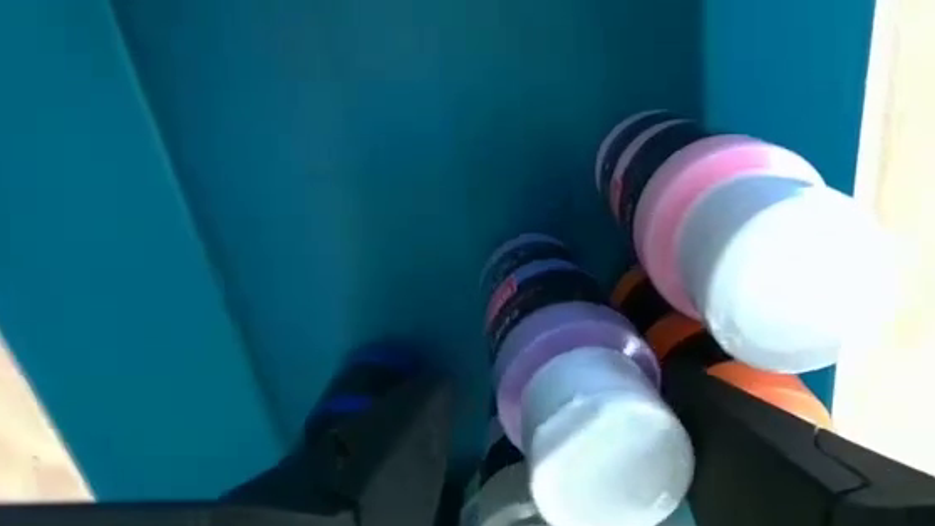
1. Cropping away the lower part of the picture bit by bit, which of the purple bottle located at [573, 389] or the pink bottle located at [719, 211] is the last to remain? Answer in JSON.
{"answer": "the pink bottle"}
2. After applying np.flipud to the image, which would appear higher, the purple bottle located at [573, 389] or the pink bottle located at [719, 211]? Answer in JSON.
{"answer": "the purple bottle"}
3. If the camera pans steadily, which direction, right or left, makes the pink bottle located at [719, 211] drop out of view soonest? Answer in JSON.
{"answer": "left"}
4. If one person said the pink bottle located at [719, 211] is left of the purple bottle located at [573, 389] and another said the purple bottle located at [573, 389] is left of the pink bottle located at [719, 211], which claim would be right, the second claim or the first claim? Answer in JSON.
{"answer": "the second claim"}
